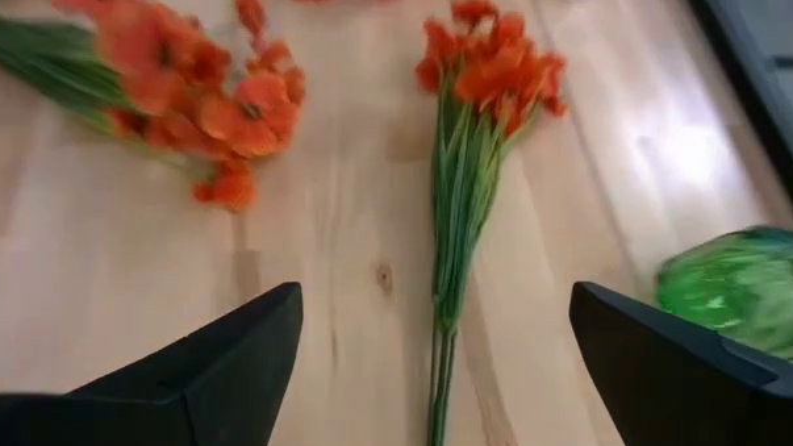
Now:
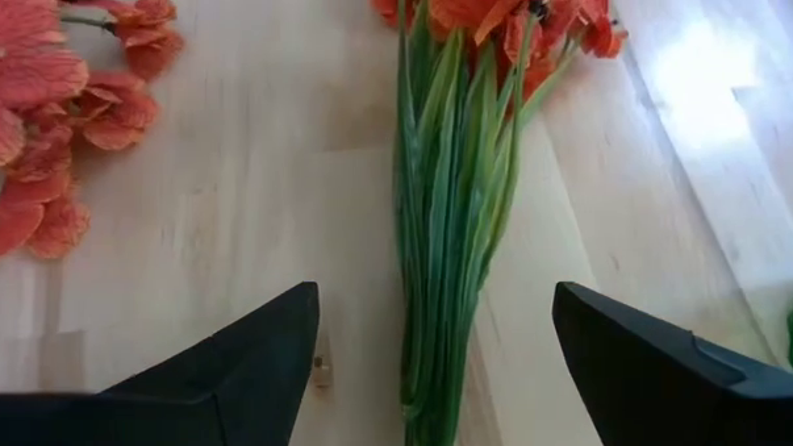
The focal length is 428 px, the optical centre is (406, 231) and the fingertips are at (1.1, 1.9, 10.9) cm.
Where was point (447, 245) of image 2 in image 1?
[459, 215]
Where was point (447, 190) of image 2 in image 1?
[461, 184]
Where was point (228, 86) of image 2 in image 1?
[333, 121]
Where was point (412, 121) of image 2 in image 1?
[443, 148]
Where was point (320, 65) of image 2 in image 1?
[386, 111]
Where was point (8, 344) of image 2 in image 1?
[219, 254]
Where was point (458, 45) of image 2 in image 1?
[469, 107]
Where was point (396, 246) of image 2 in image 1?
[431, 218]
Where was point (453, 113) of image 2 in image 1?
[468, 144]
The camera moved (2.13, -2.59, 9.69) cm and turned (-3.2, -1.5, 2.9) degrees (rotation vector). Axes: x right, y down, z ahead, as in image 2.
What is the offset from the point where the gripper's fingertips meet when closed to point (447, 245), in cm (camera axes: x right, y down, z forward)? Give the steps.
Match in image 1: (459, 215)
Lens distortion: small
Without the rotation = (459, 215) rotated by (3.2, 1.5, -2.9) degrees = (469, 188)
Disparity in y = 188 - 245 = -57 px
Pixels from centre = 188 - 231 = -43 px
Depth = (focal length · move down - pixels from centre · move ahead) / disparity = (428 · (-2.59) - (-43) · 9.69) / (-57) = (-1108.52 - (-416.67)) / (-57) = -691.85 / (-57) = 12.1 cm
Right of the camera = (x - centre x) · depth / focal length = (447 - 406) · 12.1 / 428 = 1.2 cm
Down from the camera = (y - centre y) · depth / focal length = (245 - 231) · 12.1 / 428 = 0.4 cm
Offset = (right, down, depth) - fingertips = (1.2, 0.4, 12.1) - (1.1, 1.9, 10.9) = (0.1, -1.5, 1.2) cm
Between the fingers? no
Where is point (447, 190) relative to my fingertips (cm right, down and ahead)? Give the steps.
Match in image 1: (461, 184)
Lens distortion: small
Without the rotation = (461, 184) rotated by (3.2, 1.5, -2.9) degrees = (470, 156)
Disparity in y = 156 - 190 = -34 px
Pixels from centre = 156 - 231 = -75 px
Depth = (focal length · move down - pixels from centre · move ahead) / disparity = (428 · (-2.59) - (-75) · 9.69) / (-34) = (-1108.52 - (-726.75)) / (-34) = -381.77 / (-34) = 11.2 cm
Right of the camera = (x - centre x) · depth / focal length = (447 - 406) · 11.2 / 428 = 1.1 cm
Down from the camera = (y - centre y) · depth / focal length = (190 - 231) · 11.2 / 428 = -1.1 cm
Offset = (right, down, depth) - fingertips = (1.1, -1.1, 11.2) - (1.1, 1.9, 10.9) = (0.0, -3.0, 0.3) cm
Between the fingers? no
